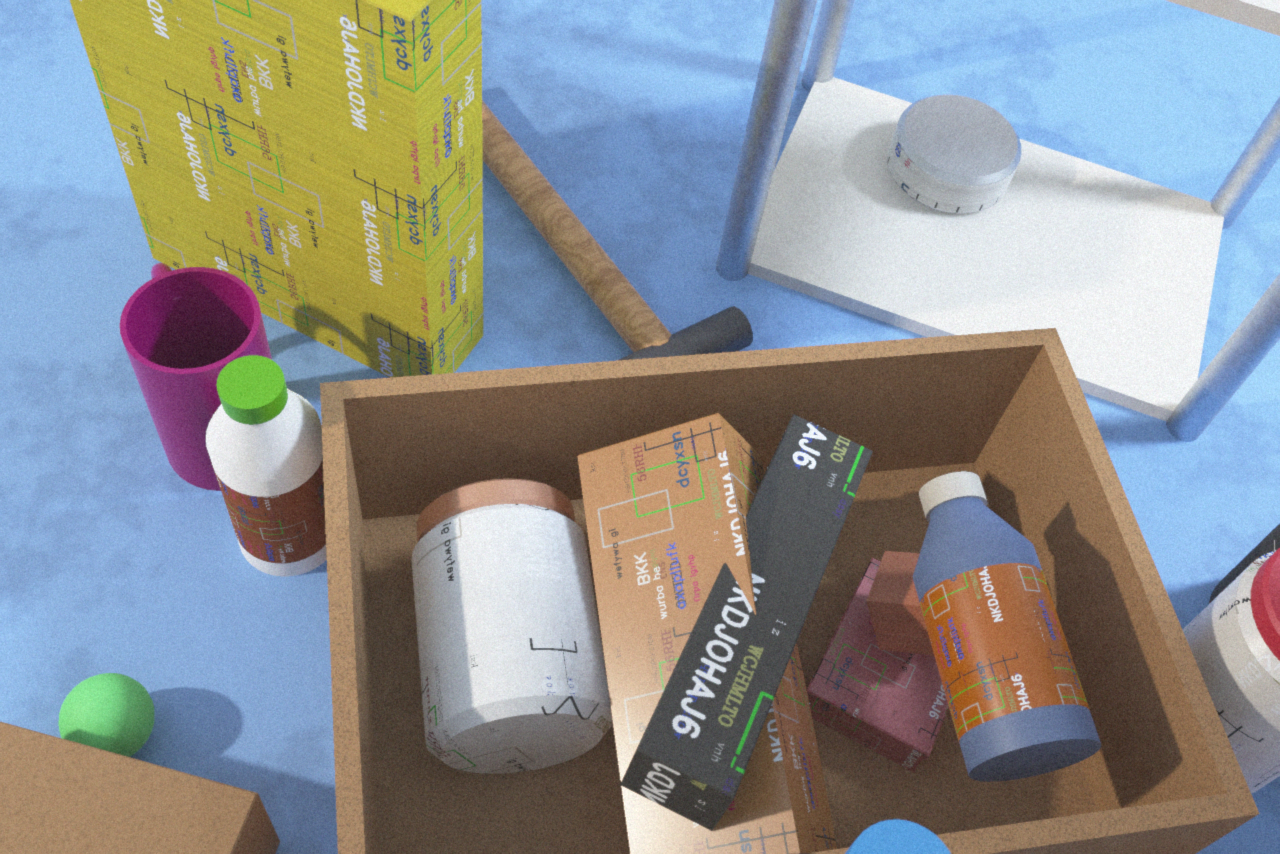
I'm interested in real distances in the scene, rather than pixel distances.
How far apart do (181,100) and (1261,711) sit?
60.0cm

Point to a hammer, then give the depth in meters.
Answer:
(598, 264), 0.808 meters

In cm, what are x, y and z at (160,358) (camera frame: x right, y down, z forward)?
(-25.7, -3.7, 69.9)

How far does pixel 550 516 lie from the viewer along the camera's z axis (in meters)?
0.639

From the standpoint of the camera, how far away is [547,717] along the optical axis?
1.930 feet

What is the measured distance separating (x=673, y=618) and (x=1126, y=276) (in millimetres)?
445

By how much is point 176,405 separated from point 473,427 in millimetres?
149

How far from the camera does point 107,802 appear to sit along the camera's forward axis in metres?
0.554

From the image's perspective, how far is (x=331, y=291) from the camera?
0.734m

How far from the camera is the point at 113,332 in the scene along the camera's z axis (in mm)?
776

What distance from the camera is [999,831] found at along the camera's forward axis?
1.761 feet

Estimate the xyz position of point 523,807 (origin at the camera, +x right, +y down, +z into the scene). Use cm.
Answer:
(-5.7, 18.7, 64.1)

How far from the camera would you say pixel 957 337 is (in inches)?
26.78

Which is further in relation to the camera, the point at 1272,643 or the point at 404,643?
the point at 404,643

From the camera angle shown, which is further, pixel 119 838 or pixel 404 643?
pixel 404 643

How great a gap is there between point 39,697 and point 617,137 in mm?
508

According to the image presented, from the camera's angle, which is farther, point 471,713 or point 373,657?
point 373,657

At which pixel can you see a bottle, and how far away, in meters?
[269,467], 0.615 meters

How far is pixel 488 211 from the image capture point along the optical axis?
2.812ft
